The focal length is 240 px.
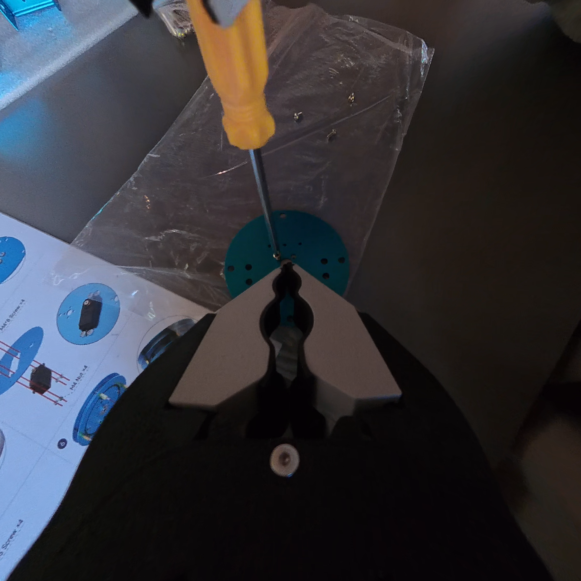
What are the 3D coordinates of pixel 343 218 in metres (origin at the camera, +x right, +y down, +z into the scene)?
(0.037, -0.051, 0.171)

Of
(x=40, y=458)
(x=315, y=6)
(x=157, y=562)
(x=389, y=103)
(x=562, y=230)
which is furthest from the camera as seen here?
(x=315, y=6)

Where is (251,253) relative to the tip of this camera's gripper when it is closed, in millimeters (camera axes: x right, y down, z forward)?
(-26, -10, 8)

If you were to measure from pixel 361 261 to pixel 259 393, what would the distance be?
119 millimetres

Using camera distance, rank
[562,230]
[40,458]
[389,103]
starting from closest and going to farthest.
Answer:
[40,458]
[562,230]
[389,103]

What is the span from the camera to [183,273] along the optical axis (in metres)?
0.16

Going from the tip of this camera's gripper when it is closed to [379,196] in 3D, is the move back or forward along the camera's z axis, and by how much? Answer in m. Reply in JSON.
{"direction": "forward", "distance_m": 0.022}

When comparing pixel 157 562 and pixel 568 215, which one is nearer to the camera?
pixel 157 562

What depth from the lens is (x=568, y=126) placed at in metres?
0.19

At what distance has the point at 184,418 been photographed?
2.39 inches

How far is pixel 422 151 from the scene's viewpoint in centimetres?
18.4

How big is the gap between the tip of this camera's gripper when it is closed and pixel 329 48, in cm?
20.9

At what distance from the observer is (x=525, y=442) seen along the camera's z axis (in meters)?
0.13

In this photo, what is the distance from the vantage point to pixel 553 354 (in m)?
0.14

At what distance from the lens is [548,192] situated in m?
0.17

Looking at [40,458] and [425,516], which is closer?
[425,516]

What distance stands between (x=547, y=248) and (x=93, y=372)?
300mm

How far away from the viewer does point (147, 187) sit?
0.593 ft

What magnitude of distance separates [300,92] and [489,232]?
18.1cm

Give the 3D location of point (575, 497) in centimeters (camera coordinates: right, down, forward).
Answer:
(14.4, 10.4, 12.3)

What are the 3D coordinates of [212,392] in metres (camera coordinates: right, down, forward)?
(-0.021, 0.028, 0.067)

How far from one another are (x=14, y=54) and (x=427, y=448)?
0.40 m

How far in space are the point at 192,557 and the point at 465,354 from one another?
16.1 cm

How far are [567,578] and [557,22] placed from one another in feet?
1.27

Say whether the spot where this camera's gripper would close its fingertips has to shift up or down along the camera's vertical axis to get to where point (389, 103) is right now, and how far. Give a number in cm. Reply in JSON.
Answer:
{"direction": "up", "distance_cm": 13.6}

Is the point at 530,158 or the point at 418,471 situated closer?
the point at 418,471

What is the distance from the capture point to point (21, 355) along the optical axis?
0.15m
